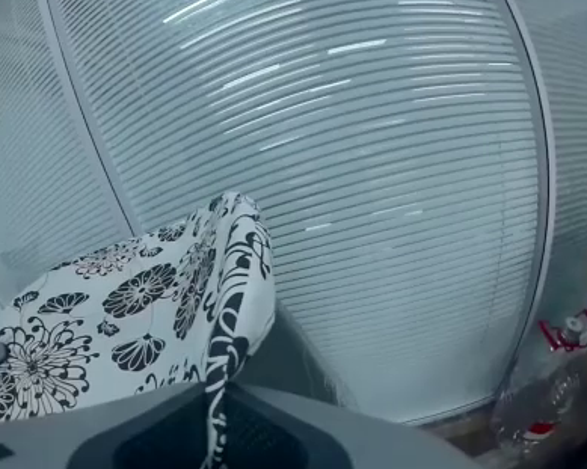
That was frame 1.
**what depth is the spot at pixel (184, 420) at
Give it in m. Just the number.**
0.058

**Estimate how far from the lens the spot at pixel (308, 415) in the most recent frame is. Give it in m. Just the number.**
0.065

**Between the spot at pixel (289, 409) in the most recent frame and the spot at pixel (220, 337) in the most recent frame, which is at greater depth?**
spot at pixel (220, 337) in the most recent frame

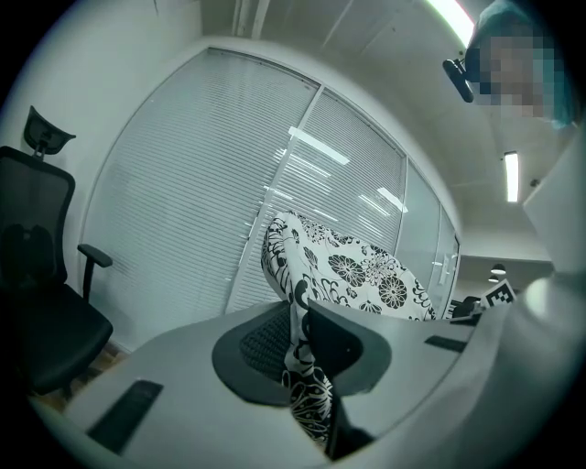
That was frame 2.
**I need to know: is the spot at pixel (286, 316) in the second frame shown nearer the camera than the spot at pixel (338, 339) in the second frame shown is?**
Nope

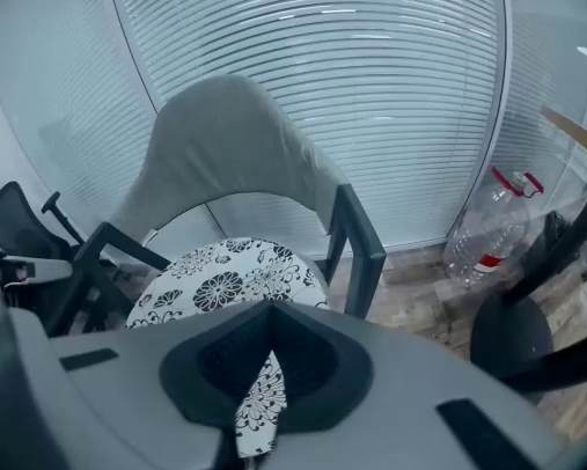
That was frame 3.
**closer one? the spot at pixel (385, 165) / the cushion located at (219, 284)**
cushion located at (219, 284)

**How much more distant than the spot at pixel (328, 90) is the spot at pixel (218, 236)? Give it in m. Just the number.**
0.372

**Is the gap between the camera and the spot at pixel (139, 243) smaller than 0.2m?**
Nope

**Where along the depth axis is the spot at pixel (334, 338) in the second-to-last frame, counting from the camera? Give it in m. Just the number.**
0.065

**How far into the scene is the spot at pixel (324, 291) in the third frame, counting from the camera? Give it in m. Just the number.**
0.269

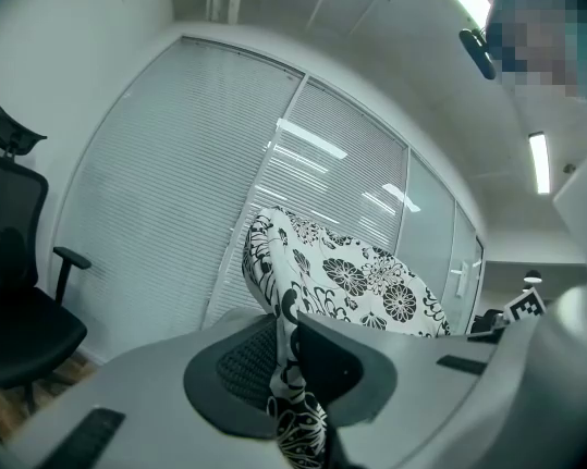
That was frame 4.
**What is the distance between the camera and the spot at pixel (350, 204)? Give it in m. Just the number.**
0.432

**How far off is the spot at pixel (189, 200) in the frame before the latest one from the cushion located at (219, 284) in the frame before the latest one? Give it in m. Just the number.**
0.230

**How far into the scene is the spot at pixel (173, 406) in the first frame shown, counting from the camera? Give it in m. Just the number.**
0.057

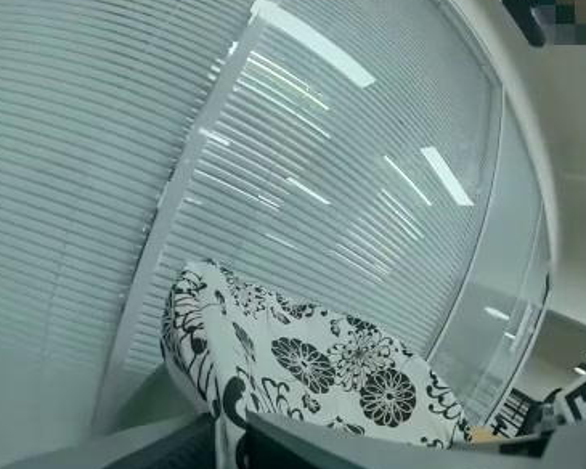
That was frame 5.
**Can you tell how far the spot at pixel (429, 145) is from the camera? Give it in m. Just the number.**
0.616

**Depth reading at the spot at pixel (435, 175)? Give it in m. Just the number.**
0.649

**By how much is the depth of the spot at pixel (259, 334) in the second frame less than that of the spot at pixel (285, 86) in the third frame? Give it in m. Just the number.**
0.269

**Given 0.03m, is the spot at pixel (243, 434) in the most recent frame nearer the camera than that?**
Nope

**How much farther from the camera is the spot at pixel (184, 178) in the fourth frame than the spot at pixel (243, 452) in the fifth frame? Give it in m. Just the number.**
0.224

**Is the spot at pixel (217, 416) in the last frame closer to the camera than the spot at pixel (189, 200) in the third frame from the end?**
Yep

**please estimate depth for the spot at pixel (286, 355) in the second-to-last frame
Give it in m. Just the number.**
0.089

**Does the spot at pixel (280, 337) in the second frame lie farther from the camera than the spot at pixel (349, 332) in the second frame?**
Yep

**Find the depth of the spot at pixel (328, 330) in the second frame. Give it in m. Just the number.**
0.071

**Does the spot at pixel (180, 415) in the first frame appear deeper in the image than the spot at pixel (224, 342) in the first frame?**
Nope

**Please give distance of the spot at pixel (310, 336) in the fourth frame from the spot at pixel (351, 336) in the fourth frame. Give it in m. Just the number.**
0.022

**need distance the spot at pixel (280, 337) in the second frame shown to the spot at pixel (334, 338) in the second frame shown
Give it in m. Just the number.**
0.039

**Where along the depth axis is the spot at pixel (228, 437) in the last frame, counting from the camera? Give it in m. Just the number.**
0.072

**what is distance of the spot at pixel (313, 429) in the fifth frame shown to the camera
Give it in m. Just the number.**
0.074

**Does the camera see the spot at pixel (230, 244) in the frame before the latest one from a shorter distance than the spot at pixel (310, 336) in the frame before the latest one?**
Nope

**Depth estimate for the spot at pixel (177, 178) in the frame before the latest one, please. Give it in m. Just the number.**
0.289

